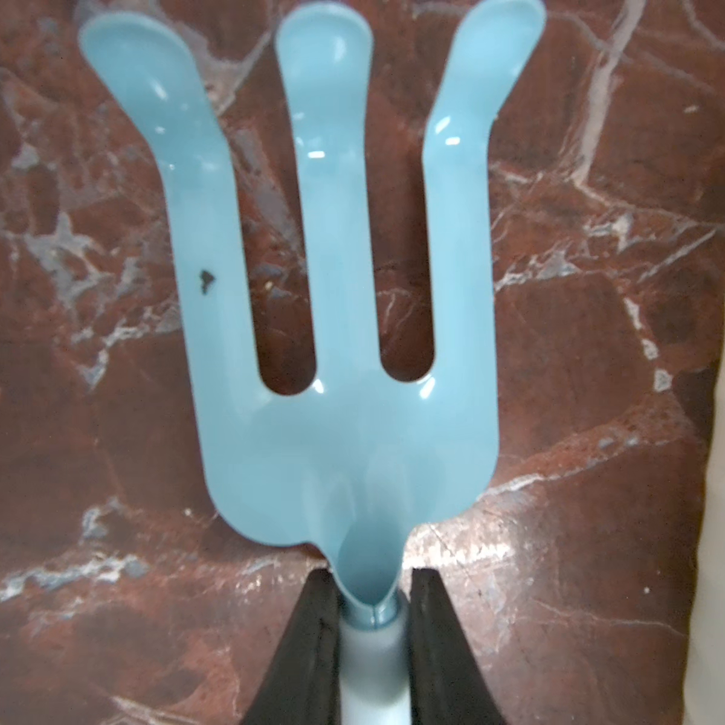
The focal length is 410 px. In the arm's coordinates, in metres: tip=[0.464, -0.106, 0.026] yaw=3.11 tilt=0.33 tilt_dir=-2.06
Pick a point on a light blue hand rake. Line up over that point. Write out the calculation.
Light blue hand rake: at (367, 457)
Where the gripper would land: (375, 590)
Error right in the picture ≈ -0.001 m
Error up in the picture ≈ 0.030 m
Picture right, in the arm's axes = (cos(yaw), sin(yaw)) = (cos(3.11), sin(3.11)) = (-1.000, 0.032)
Picture up, in the arm's axes = (-sin(yaw), cos(yaw)) = (-0.032, -1.000)
Move = error right × picture right + error up × picture up = -0.001 × (-1.000, 0.032) + 0.030 × (-0.032, -1.000) = (0.000, -0.030) m
Target = tip + move = (0.464, -0.106) + (0.000, -0.030) = (0.464, -0.136) m
Distance to move = √(0.000² + (-0.030)²) = 0.030 m
Lined up before moving (within 0.02 m)? 0.030 ≥ 0.02, so no
